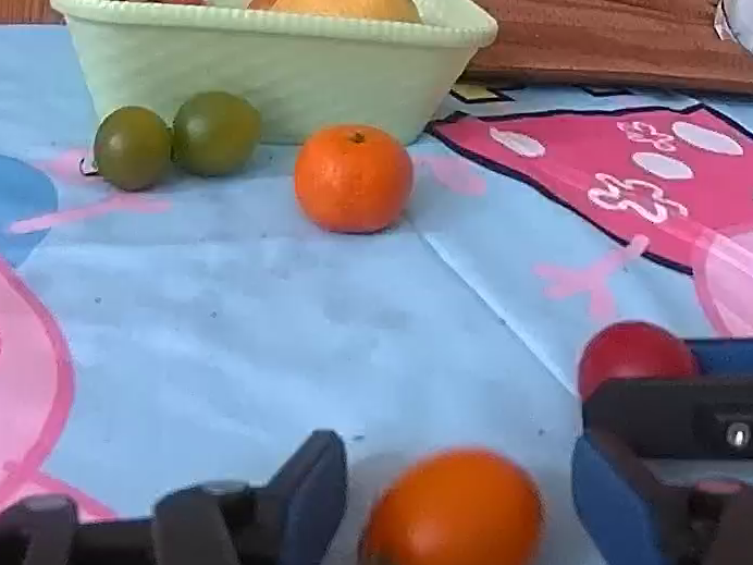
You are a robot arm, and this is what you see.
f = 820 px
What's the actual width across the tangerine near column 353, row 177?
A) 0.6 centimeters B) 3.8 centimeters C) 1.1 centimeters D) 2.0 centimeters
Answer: B)
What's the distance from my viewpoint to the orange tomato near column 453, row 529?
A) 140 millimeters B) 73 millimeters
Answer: A)
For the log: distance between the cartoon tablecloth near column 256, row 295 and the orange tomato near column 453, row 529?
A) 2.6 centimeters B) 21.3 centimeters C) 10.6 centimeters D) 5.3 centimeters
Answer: C)
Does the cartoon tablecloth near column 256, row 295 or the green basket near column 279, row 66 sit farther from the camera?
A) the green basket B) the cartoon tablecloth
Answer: A)
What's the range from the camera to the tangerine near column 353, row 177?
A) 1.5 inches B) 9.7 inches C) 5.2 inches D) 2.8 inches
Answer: B)
